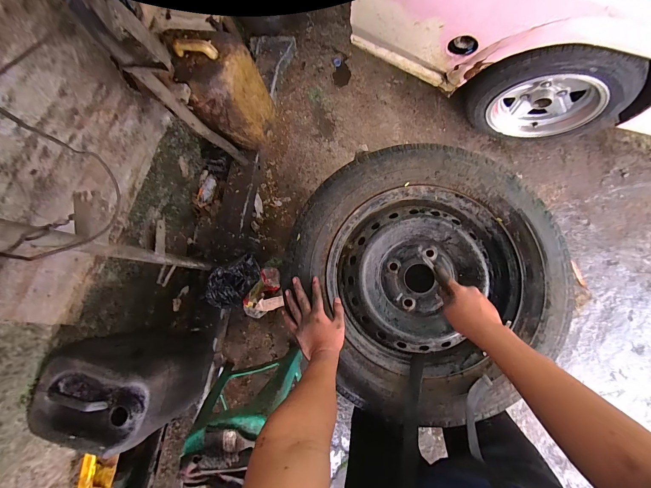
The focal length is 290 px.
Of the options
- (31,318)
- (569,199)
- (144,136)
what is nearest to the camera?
(31,318)

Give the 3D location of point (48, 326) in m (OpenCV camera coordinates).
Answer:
(-0.689, 0.206, 0.721)

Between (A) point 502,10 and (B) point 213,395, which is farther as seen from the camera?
(B) point 213,395

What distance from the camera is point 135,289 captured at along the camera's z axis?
39.79 inches

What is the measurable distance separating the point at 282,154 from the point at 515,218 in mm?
968

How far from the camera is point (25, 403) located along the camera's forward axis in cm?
69.9

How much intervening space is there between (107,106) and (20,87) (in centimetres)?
21.4

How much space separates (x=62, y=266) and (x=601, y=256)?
1.87 m

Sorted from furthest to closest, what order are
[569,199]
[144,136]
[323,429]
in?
1. [569,199]
2. [144,136]
3. [323,429]

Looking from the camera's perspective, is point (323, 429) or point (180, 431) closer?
point (323, 429)

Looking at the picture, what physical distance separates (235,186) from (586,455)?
3.855 feet

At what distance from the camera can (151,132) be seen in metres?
0.94

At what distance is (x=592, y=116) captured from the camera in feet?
3.37

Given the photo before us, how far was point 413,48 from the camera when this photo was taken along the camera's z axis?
3.111ft

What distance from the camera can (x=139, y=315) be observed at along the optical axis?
1.05 meters

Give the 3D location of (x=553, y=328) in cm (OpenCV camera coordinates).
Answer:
(42.0, 15.6, 53.5)

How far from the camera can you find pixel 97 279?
84.4 cm

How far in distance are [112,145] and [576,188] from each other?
1718 millimetres

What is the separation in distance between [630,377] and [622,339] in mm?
144

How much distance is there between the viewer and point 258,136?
3.429ft

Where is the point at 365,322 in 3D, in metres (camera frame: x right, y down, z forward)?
(0.086, 0.168, 0.621)

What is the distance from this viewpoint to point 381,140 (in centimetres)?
129.7
